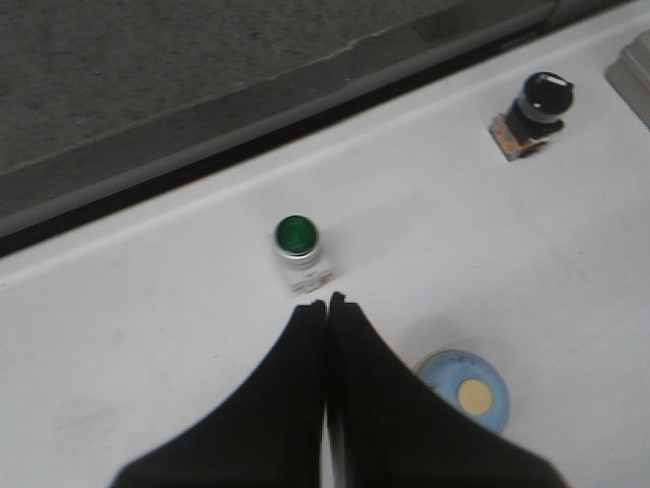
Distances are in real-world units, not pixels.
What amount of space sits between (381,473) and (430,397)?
21 mm

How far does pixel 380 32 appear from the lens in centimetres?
31.5

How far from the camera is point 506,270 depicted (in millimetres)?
361

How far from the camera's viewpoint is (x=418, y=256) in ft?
1.192

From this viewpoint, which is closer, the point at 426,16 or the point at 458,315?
the point at 426,16

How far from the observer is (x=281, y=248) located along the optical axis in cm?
28.2

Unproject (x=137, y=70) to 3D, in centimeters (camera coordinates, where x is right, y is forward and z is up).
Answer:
(-11.1, 29.5, 8.9)

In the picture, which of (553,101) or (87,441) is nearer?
(87,441)

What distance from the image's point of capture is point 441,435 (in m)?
0.066

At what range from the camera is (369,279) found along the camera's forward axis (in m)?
0.356

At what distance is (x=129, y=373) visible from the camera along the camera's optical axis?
1.064 ft

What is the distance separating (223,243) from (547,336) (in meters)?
0.235

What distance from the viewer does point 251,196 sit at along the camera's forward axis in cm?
37.6

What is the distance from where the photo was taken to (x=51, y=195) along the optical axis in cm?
29.7

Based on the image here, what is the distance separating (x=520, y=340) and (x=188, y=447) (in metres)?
0.322

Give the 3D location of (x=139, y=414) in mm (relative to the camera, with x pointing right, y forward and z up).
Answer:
(-117, 316, -121)

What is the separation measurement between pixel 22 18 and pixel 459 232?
0.320 meters

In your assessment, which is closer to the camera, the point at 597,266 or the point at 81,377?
the point at 81,377

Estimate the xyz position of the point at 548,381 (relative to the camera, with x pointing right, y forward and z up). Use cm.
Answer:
(14.8, 33.3, -10.6)

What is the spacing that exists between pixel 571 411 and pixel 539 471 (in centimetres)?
31.5

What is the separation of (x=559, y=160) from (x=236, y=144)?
254 millimetres

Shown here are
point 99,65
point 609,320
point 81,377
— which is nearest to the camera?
point 99,65

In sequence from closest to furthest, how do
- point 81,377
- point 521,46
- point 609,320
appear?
1. point 81,377
2. point 609,320
3. point 521,46
